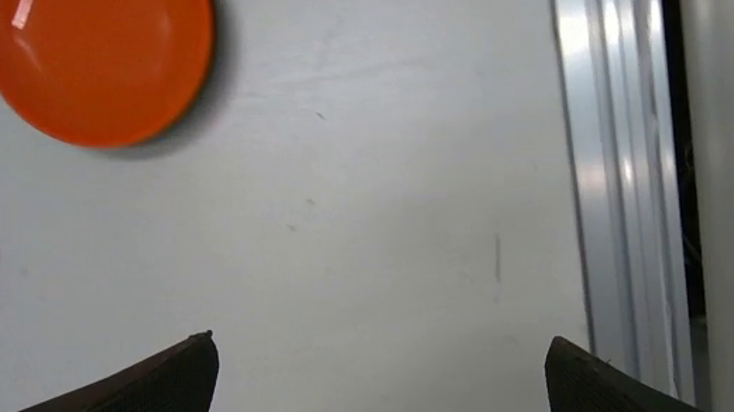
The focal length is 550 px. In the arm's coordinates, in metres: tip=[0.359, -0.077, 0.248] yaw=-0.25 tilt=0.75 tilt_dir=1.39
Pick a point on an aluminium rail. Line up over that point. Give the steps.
Aluminium rail: at (614, 151)
Spot straight below the gripper: (416, 262)
Gap right in the picture: about 0.132 m
Gap up in the picture: about 0.076 m
Picture right, in the arm's axes = (cos(yaw), sin(yaw)) = (cos(-0.25), sin(-0.25)) = (0.969, -0.247)
Picture up, in the arm's axes = (-sin(yaw), cos(yaw)) = (0.247, 0.969)
Move = gap right * picture right + gap up * picture up = 0.132 * (0.969, -0.247) + 0.076 * (0.247, 0.969) = (0.147, 0.041) m
Target = tip + move = (0.359, -0.077) + (0.147, 0.041) = (0.506, -0.036) m
Distance to move = sqrt(0.147^2 + 0.041^2) = 0.153 m
Lined up before the move (within 0.02 m)? 0.153 >= 0.02, so no
